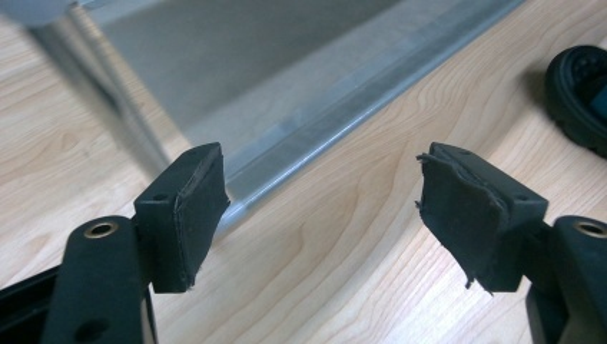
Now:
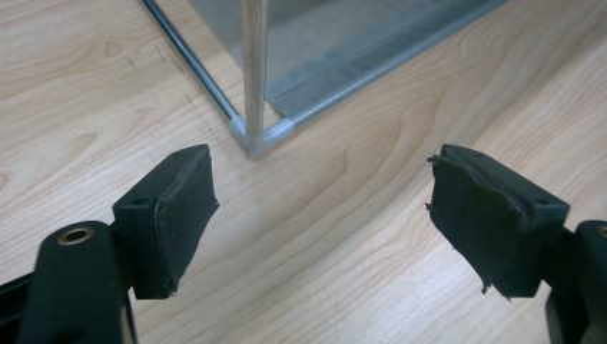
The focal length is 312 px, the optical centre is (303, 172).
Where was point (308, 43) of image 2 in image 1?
[262, 115]
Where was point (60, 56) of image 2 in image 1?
[17, 156]
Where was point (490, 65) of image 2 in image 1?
[450, 115]
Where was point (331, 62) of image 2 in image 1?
[285, 132]
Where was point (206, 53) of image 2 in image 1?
[161, 137]
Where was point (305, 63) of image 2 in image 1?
[259, 136]
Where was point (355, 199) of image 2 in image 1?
[312, 280]
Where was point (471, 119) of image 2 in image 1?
hidden
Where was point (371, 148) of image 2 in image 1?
[328, 221]
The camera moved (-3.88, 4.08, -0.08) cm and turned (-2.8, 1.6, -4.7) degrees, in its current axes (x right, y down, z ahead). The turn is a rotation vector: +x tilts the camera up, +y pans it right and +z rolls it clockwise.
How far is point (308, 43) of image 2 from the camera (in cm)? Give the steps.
Match in image 1: (262, 115)
Lens distortion: small
With the camera's turn undone = (262, 115) rotated by (2.8, -1.6, 4.7) degrees = (258, 95)
Parallax in y = 95 - 43 = 52 px
Pixels from centre = 95 - 172 = -77 px
Depth = (focal length × move down - pixels from centre × move ahead) / parallax = (312 × 4.08 - (-77) × (-0.08)) / 52 = (1272.96 - 6.16) / 52 = 1266.8 / 52 = 24.4 cm
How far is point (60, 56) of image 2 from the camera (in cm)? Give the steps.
Match in image 1: (17, 156)
Lens distortion: small
With the camera's turn undone = (17, 156) rotated by (2.8, -1.6, 4.7) degrees = (2, 115)
Parallax in y = 115 - 56 = 59 px
Pixels from centre = 115 - 172 = -57 px
Depth = (focal length × move down - pixels from centre × move ahead) / parallax = (312 × 4.08 - (-57) × (-0.08)) / 59 = (1272.96 - 4.56) / 59 = 1268.4 / 59 = 21.5 cm
